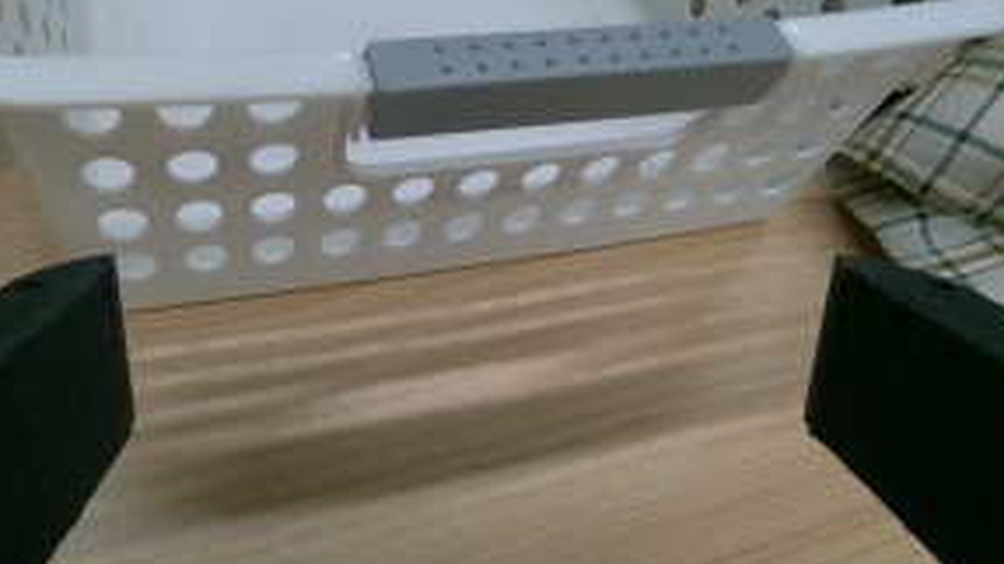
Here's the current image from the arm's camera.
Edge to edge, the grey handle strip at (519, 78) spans 0.015m.
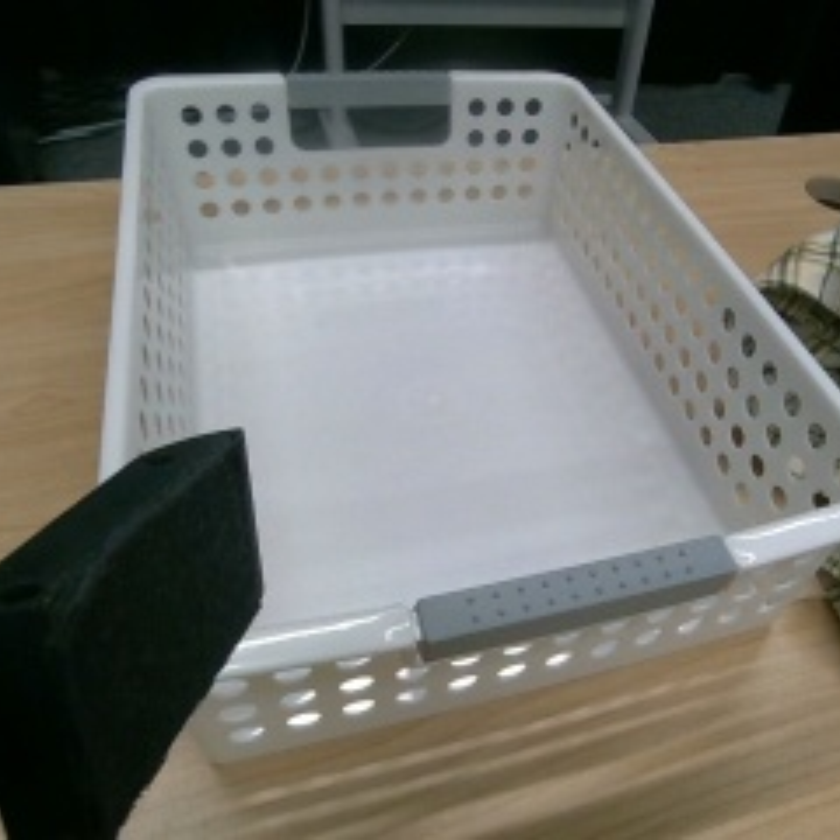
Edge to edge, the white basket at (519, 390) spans 0.213m.
